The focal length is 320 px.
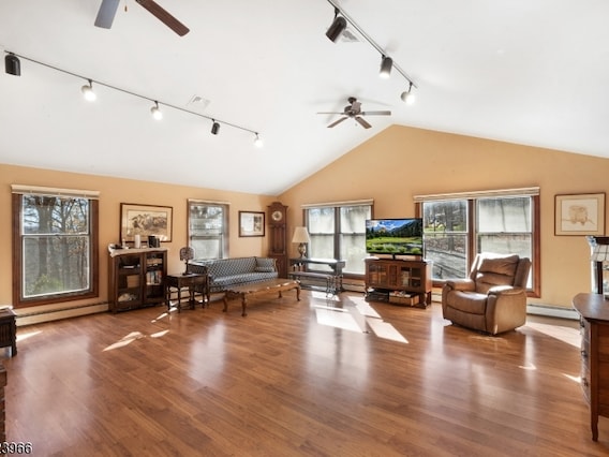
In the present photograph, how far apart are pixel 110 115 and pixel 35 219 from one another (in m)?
2.11

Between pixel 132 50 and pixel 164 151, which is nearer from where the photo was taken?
pixel 132 50

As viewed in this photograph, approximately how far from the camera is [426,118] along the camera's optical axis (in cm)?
499

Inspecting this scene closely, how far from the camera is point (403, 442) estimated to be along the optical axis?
1.99 meters

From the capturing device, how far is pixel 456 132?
5342 mm

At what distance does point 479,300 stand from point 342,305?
92.0 inches

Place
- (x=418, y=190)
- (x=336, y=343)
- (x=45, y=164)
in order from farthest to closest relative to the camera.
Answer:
(x=418, y=190) → (x=45, y=164) → (x=336, y=343)

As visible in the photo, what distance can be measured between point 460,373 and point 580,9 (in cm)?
287

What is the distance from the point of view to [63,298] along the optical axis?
16.6 feet

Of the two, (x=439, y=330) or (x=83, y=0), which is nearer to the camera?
(x=83, y=0)

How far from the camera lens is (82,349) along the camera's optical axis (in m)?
3.72

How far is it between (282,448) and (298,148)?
512 centimetres

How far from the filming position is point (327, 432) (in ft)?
6.95

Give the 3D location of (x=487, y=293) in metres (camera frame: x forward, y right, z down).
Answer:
(4.14, 2.43, 0.86)

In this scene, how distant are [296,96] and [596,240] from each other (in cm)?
373

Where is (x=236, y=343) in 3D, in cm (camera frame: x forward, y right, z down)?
(383, -80, 137)

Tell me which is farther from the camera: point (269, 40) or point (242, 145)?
point (242, 145)

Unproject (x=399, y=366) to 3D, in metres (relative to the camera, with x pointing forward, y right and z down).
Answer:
(3.10, 0.94, 1.36)

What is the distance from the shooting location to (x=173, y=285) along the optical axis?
5579 mm

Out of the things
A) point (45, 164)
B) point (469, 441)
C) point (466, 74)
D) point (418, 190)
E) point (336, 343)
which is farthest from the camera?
point (418, 190)

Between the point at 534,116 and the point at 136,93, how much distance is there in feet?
15.3

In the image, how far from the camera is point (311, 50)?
334 cm

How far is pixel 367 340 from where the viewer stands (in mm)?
3860
